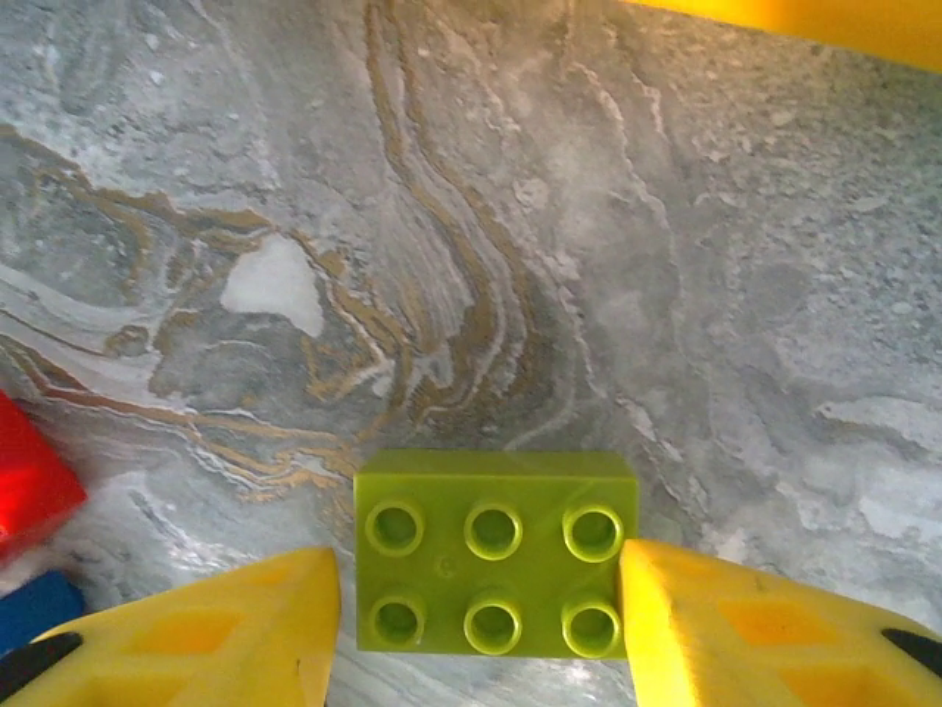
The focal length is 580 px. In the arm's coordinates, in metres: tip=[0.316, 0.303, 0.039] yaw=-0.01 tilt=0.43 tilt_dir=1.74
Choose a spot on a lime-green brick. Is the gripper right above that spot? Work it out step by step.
Lime-green brick: pixel (493, 548)
Spot straight below the gripper: (480, 568)
Error right in the picture ≈ 0.002 m
Error up in the picture ≈ 0.003 m
Picture right, in the arm's axes = (cos(yaw), sin(yaw)) = (cos(-0.01), sin(-0.01)) = (1.000, -0.010)
Picture up, in the arm's axes = (-sin(yaw), cos(yaw)) = (0.010, 1.000)
Move = error right × picture right + error up × picture up = 0.002 × (1.000, -0.010) + 0.003 × (0.010, 1.000) = (0.002, 0.003) m
New position = tip + move = (0.316, 0.303) + (0.002, 0.003) = (0.318, 0.306) m
Length of the move = √(0.002² + 0.003²) = 0.004 m
Lined up (within 0.02 m)? 0.004 < 0.02, so yes
